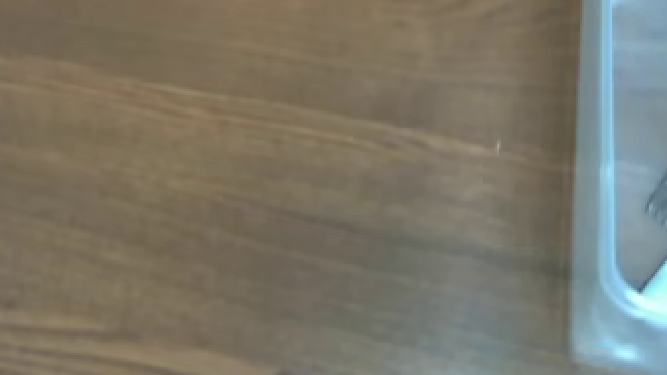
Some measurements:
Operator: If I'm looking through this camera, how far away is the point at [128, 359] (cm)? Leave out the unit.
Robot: 33.7
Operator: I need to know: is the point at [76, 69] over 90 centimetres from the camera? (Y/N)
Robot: N
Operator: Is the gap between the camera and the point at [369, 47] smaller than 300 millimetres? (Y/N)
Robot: N
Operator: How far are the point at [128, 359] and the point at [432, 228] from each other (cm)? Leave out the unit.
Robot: 17.5
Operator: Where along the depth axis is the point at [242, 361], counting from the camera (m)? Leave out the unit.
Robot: 0.334
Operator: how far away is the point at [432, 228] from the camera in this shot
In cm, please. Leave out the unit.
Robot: 36.7
